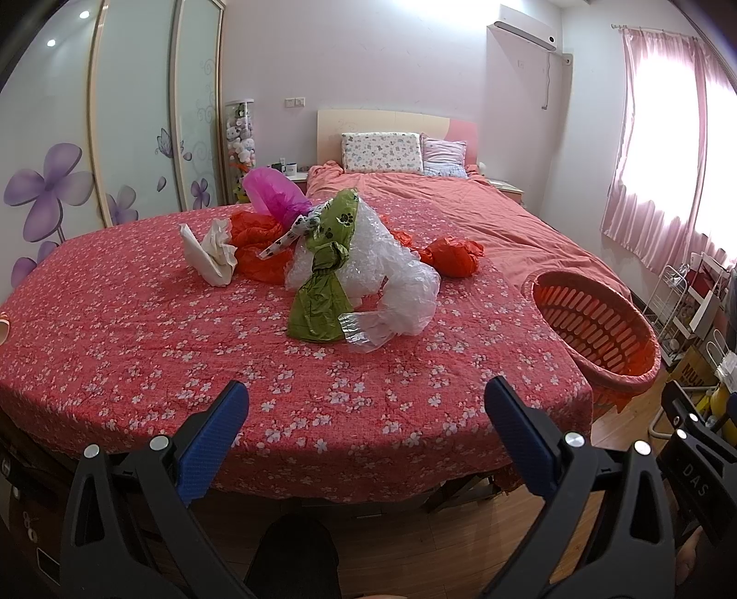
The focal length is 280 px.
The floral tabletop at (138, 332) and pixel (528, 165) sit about 344 centimeters from each other.
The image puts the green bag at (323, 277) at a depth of 28 centimeters.
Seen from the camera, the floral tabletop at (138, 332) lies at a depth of 24 centimeters.
